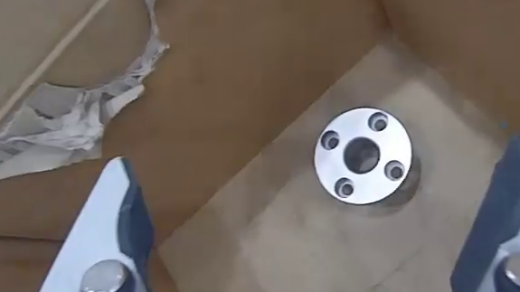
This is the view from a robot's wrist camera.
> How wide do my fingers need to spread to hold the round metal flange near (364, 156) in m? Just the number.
0.053
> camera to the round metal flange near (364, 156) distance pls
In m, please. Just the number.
0.251
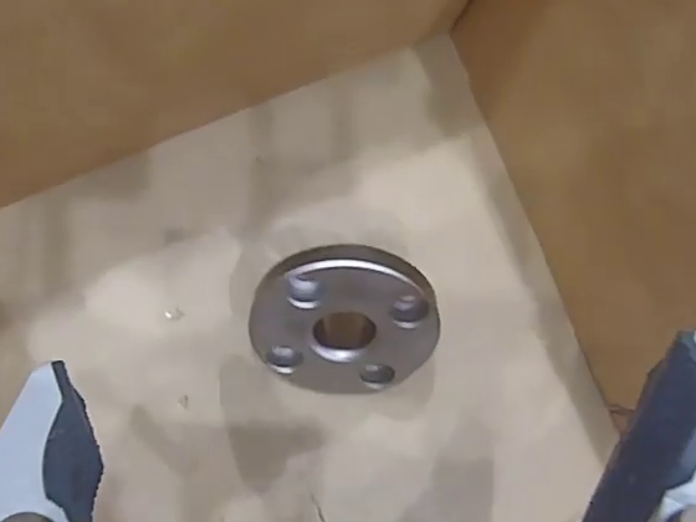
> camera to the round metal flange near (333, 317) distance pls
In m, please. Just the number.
0.181
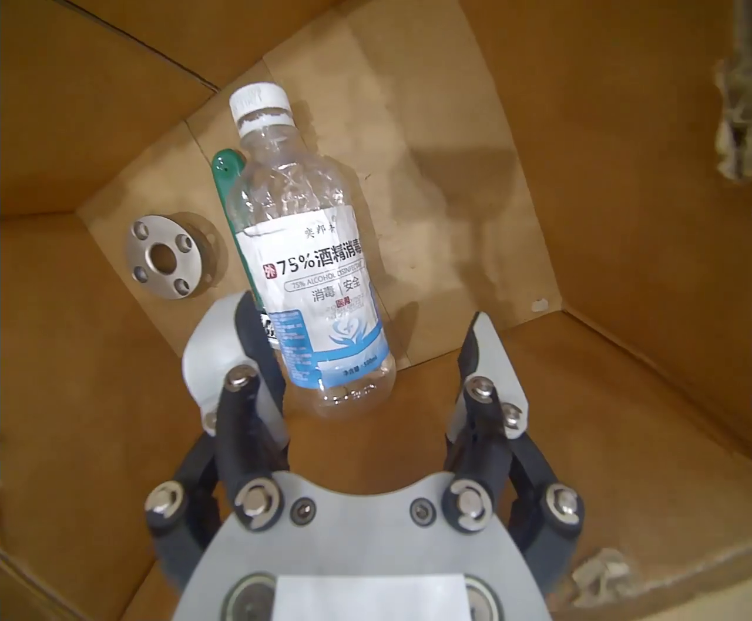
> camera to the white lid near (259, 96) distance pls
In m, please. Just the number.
0.136
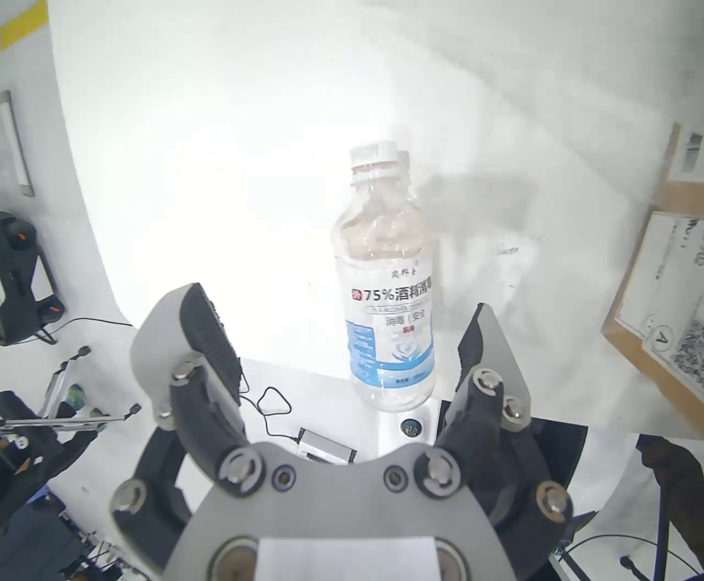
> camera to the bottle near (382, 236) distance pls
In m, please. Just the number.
0.151
